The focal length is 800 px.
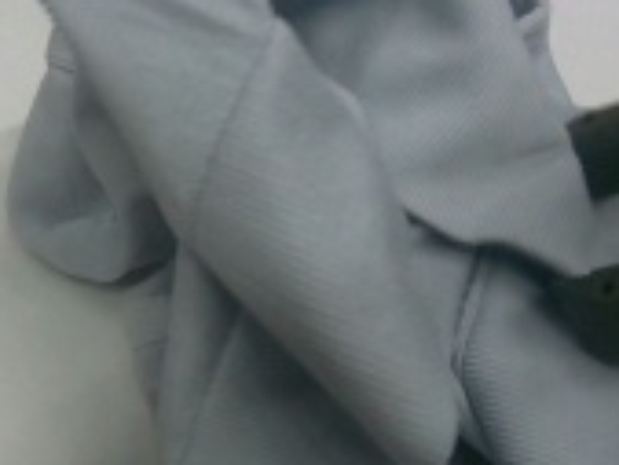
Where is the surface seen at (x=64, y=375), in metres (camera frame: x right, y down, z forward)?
(-0.072, 0.042, 0.226)

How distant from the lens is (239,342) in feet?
0.516

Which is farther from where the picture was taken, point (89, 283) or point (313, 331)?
point (89, 283)

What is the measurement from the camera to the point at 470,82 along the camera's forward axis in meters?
0.179

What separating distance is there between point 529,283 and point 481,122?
1.51 inches

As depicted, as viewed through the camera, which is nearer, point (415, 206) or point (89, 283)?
point (415, 206)

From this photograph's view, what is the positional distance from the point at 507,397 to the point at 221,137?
0.089 m

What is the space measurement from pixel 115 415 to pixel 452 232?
0.360ft

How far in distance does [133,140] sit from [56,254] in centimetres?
12.6

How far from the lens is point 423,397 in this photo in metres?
0.134

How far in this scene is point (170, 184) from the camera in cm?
13.5

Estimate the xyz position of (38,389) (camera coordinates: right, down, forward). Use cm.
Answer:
(-7.9, 4.6, 22.2)

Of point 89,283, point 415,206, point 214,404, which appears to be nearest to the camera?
point 214,404

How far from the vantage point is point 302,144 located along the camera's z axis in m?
0.135

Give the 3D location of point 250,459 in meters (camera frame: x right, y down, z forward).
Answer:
(-0.012, 0.045, 0.155)

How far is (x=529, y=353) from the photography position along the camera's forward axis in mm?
180

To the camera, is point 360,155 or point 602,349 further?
point 602,349

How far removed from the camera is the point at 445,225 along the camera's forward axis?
17.6 cm

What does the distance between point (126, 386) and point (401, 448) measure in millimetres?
119

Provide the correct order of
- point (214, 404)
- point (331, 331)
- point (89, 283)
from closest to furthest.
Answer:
point (331, 331) < point (214, 404) < point (89, 283)

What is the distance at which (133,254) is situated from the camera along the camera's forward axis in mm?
242

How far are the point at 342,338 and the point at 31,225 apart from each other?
15.5cm

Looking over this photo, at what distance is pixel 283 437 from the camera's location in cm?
15.6
